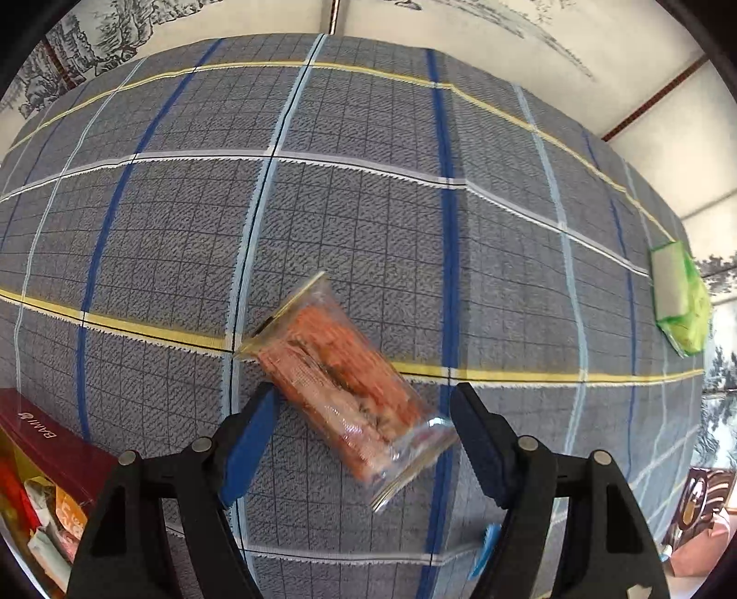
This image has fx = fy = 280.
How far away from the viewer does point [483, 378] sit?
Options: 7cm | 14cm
14cm

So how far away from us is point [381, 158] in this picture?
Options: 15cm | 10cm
15cm

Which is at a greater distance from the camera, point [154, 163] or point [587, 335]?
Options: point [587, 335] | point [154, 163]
point [587, 335]

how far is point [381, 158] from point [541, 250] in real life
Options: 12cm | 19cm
12cm

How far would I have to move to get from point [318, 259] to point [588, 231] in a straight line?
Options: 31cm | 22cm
22cm

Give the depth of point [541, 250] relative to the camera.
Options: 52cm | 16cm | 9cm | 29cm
16cm

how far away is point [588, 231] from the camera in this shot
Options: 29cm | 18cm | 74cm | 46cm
18cm

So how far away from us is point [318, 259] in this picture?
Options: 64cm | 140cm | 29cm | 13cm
13cm

